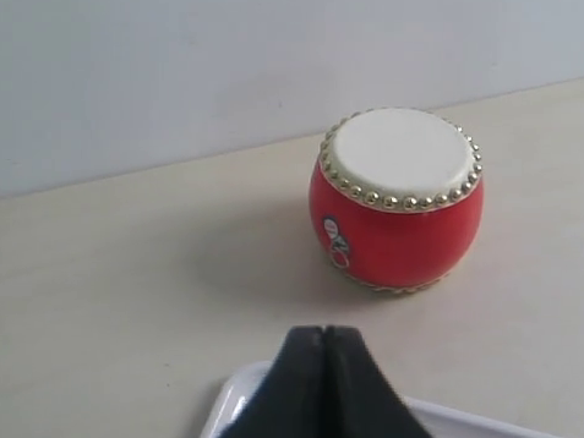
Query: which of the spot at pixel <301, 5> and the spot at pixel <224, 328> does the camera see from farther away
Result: the spot at pixel <301, 5>
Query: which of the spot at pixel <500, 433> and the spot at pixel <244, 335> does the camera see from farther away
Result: the spot at pixel <244, 335>
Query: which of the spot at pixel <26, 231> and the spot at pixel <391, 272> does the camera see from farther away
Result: the spot at pixel <26, 231>
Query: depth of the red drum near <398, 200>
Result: approx. 41.4 centimeters
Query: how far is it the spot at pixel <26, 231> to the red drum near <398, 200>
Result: approx. 33.6 centimeters
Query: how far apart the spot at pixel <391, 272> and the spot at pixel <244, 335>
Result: approx. 12.1 centimeters
